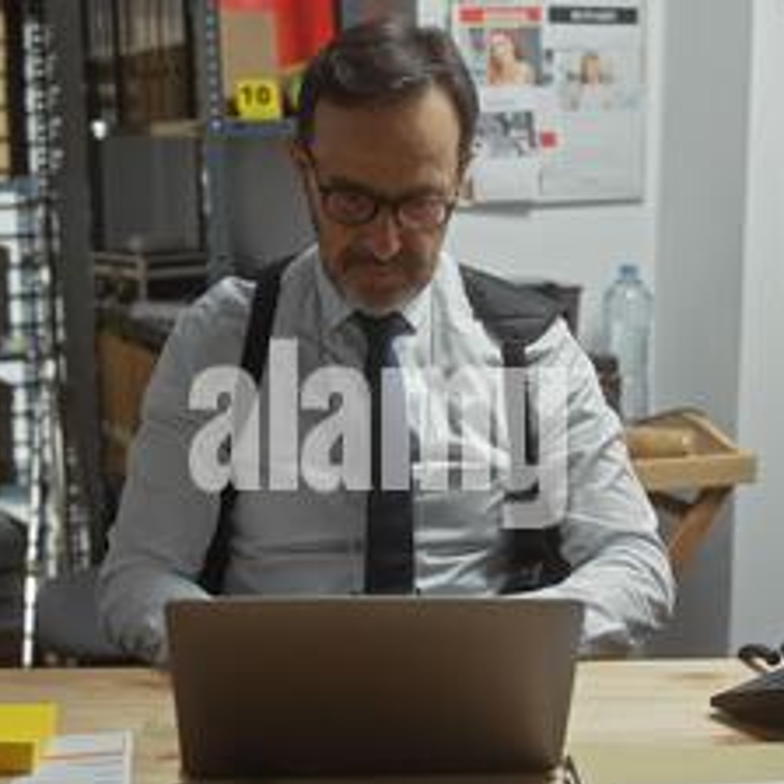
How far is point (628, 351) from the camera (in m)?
2.988
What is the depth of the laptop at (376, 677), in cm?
117.3
